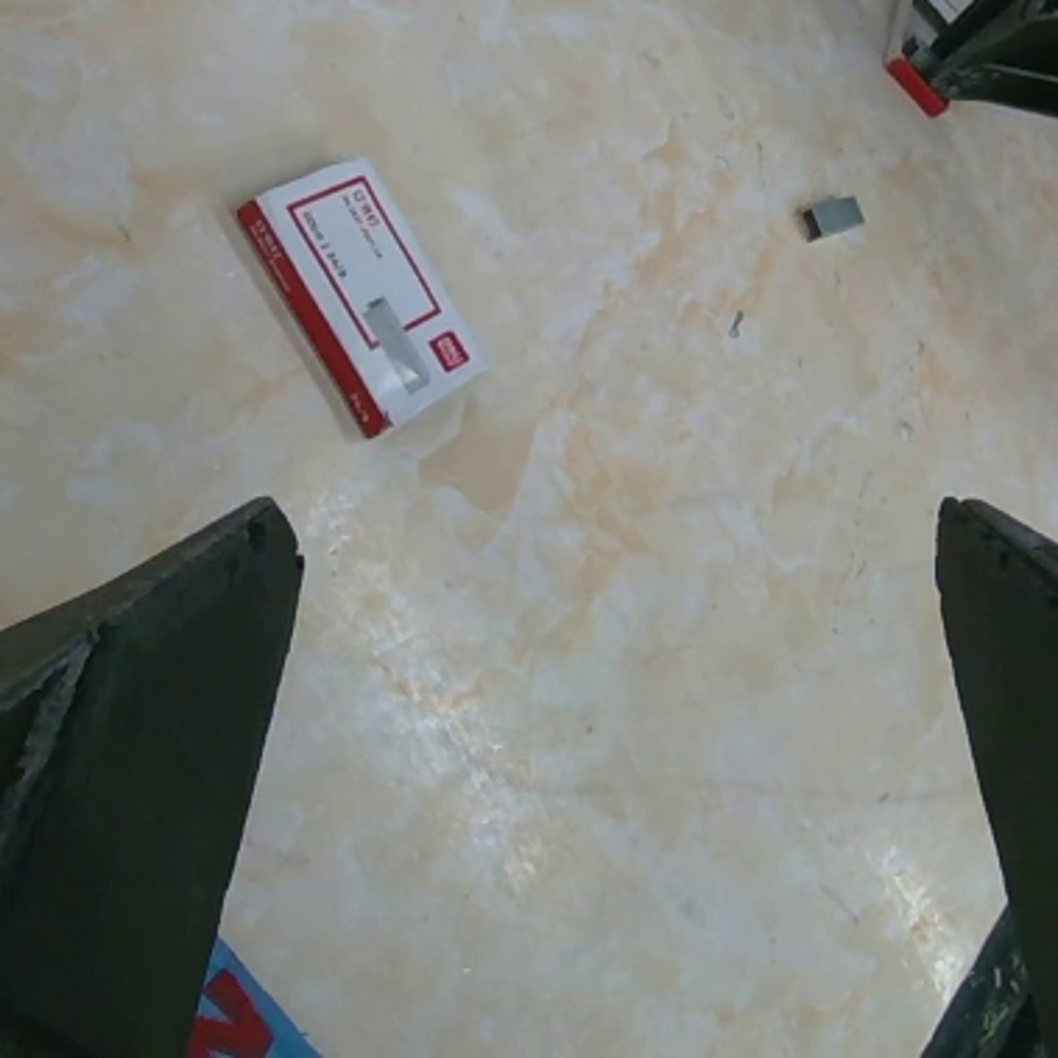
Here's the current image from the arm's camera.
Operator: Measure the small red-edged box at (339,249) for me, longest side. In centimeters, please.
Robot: 6.7cm
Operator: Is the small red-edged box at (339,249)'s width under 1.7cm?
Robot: no
